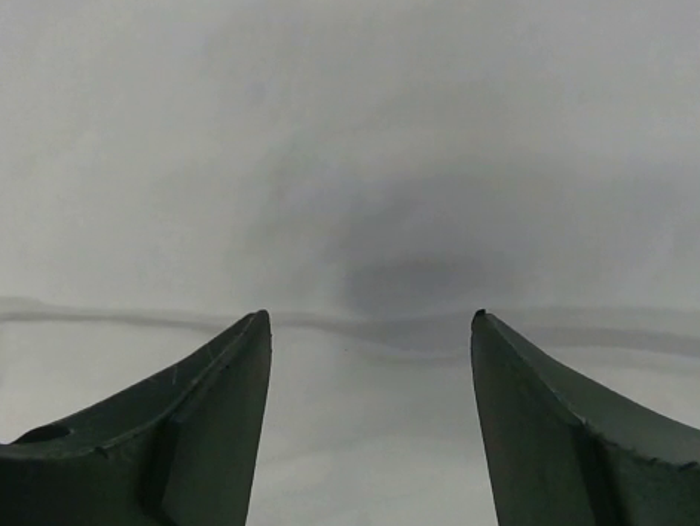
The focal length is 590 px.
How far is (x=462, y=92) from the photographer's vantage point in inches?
6.36

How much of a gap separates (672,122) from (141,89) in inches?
6.02

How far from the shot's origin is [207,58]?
0.17 m

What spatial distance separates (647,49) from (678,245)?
0.06m

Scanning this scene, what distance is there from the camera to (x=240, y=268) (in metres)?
0.19

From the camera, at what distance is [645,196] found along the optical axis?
0.16 metres

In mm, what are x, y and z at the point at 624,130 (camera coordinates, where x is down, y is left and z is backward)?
(-37, -76, -157)

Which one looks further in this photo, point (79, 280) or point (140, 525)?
point (79, 280)

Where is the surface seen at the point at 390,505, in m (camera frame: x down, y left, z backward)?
(0.086, -0.014, -0.208)

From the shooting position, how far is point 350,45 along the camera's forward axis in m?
0.16

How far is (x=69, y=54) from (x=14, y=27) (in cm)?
1.9

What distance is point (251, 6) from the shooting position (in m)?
0.17

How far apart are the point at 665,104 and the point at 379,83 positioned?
0.08 metres

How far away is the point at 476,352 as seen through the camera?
14.4cm

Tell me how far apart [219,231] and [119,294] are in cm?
4.4

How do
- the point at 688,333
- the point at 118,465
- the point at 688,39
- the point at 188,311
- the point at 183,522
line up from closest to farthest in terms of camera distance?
the point at 118,465, the point at 183,522, the point at 688,39, the point at 688,333, the point at 188,311

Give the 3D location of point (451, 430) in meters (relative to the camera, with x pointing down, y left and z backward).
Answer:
(0.056, -0.034, -0.194)

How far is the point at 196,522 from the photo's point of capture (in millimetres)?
90

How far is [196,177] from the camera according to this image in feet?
0.60

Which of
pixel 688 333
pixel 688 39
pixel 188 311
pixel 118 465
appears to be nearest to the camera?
pixel 118 465

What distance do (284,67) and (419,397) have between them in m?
0.11

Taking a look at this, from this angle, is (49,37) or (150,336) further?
(150,336)

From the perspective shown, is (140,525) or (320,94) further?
(320,94)
